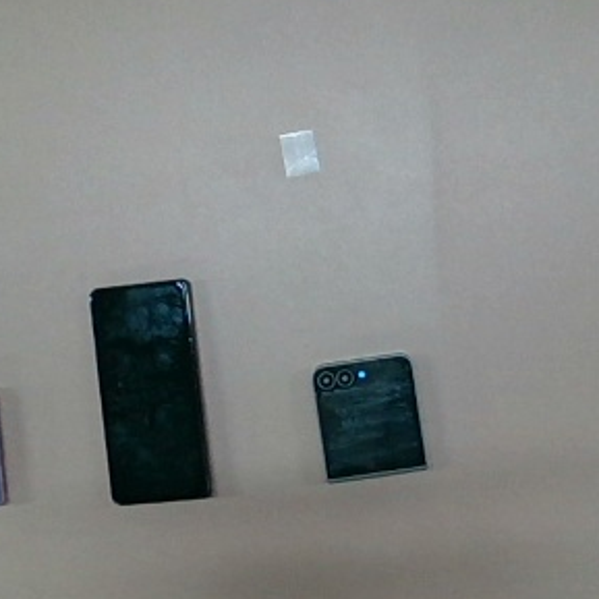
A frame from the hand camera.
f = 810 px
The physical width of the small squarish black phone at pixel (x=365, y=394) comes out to 2.8 inches.
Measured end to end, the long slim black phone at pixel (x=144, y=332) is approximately 6.0 inches.
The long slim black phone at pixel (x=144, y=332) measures 2.9 inches across.
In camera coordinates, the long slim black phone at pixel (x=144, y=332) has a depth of 22.4 inches.
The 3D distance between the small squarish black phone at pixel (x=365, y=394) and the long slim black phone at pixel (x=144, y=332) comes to 6.4 inches.
